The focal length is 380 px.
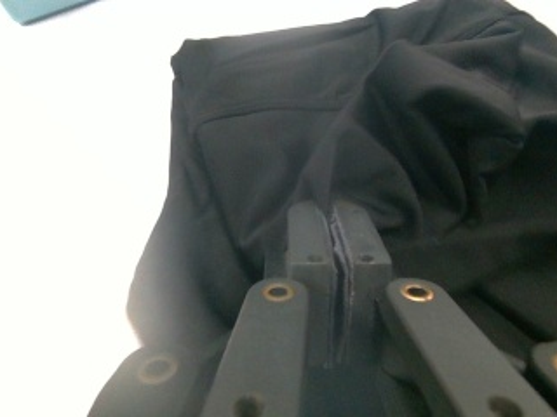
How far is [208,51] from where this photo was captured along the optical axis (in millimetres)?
208

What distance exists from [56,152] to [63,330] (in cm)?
9.5

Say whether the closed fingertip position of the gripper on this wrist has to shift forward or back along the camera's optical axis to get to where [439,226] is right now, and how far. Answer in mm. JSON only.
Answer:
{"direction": "forward", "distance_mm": 25}

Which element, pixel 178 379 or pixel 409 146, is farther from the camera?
pixel 409 146

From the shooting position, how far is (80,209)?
168 millimetres

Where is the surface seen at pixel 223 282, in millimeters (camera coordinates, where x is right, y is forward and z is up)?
(-19, 131, -25)

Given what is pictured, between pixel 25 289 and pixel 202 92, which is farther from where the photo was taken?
pixel 202 92

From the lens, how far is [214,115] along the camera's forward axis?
0.180 meters

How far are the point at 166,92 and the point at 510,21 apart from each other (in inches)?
7.24

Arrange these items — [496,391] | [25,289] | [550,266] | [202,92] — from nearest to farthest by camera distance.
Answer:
[496,391] < [550,266] < [25,289] < [202,92]

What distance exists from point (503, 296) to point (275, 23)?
7.77 inches

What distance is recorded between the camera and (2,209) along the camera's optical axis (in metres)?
0.172

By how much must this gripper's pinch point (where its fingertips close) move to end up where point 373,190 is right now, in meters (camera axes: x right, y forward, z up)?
(0.023, 0.028, 0.015)

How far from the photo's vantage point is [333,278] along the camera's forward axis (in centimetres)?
7.9

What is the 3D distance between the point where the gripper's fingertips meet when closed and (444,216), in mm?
58

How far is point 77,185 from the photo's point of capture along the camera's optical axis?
6.92 inches

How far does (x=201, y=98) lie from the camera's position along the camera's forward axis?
0.627ft

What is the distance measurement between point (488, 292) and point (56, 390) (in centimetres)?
14.5

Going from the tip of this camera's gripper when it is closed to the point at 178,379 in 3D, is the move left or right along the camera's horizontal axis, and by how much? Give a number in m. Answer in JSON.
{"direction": "left", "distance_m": 0.027}

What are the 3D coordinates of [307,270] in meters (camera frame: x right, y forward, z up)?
(0.006, 0.078, -0.013)

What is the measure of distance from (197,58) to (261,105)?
0.055m

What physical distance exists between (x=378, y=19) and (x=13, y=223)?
21.0 centimetres

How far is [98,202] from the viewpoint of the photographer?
0.169 metres

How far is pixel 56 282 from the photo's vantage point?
0.148 metres

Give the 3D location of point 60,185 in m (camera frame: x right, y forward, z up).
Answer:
(-0.101, 0.177, 0.011)

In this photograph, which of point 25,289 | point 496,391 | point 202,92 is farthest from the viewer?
point 202,92

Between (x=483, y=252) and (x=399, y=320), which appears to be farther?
(x=483, y=252)
